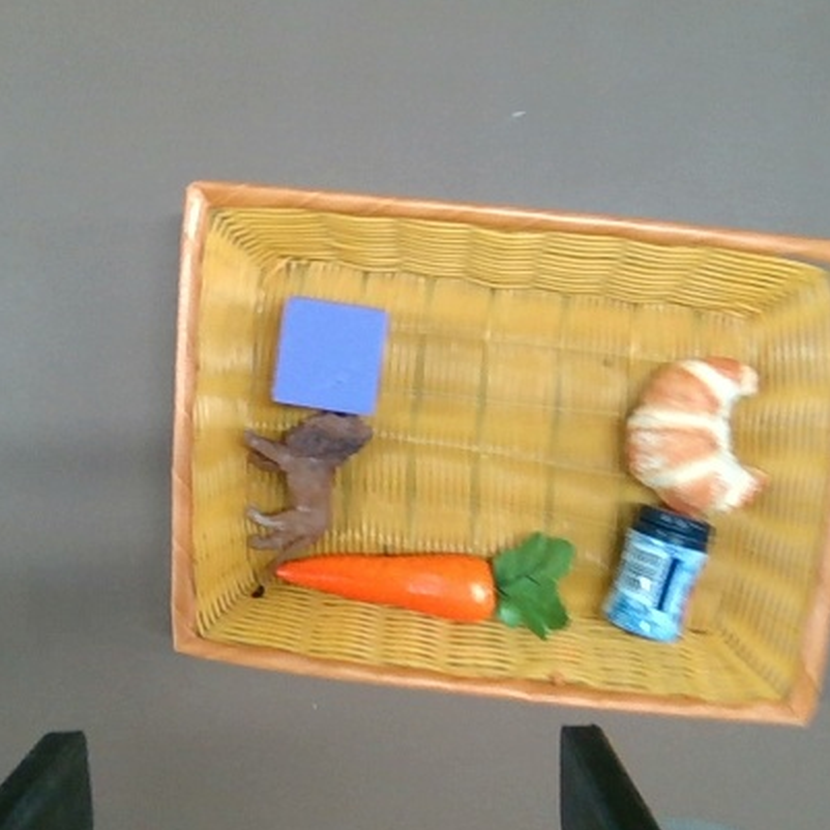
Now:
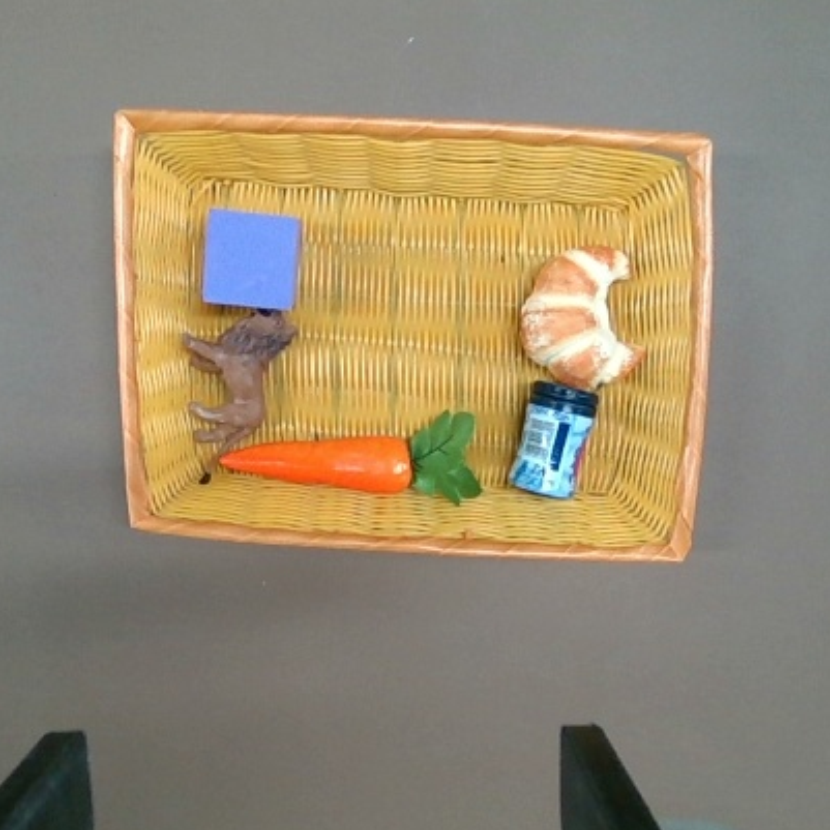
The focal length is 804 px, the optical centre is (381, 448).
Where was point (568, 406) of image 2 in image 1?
[678, 538]
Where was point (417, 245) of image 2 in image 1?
[512, 342]
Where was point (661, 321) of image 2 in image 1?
[792, 446]
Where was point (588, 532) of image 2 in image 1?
[694, 682]
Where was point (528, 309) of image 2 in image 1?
[639, 425]
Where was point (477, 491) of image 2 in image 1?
[564, 621]
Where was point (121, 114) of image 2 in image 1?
[194, 187]
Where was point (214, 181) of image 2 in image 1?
[289, 260]
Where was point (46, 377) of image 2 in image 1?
[86, 465]
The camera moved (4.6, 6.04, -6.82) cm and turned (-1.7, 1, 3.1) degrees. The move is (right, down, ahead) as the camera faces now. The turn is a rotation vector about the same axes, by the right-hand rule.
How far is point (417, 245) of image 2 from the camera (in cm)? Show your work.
Same point in image 1: (512, 342)
Lens distortion: small
Corrected for the turn = (512, 342) rotated by (1.7, -1, -3.1) degrees = (492, 311)
Disparity in x = 492 − 417 = 75 px
Pixels from centre = 492 − 381 = 111 px
Depth = (focal length × move right − pixels from centre × move ahead) ÷ disparity = (804 × 4.6 − 111 × (-6.82)) ÷ 75 = (3698.4 − (-757.02)) ÷ 75 = 4455.42 ÷ 75 = 59.4 cm
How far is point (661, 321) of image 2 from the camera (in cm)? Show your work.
Same point in image 1: (792, 446)
Lens distortion: small
Corrected for the turn = (792, 446) rotated by (1.7, -1, -3.1) degrees = (773, 401)
Disparity in x = 773 − 661 = 112 px
Pixels from centre = 773 − 381 = 392 px
Depth = (focal length × move right − pixels from centre × move ahead) ÷ disparity = (804 × 4.6 − 392 × (-6.82)) ÷ 112 = (3698.4 − (-2673.44)) ÷ 112 = 6371.84 ÷ 112 = 56.9 cm
